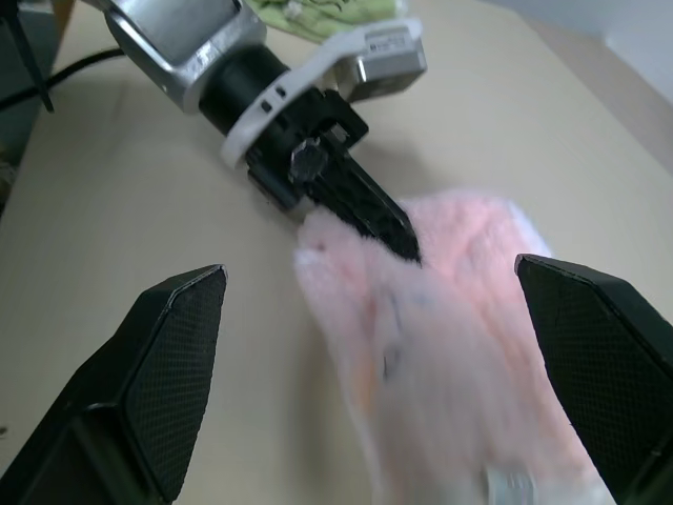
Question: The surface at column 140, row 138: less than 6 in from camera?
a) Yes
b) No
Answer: b)

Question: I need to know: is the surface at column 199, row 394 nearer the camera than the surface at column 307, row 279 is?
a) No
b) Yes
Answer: b)

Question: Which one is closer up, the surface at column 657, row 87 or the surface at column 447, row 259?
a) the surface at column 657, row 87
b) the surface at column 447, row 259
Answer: b)

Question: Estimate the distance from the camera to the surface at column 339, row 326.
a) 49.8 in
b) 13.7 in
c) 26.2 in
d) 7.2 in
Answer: d)

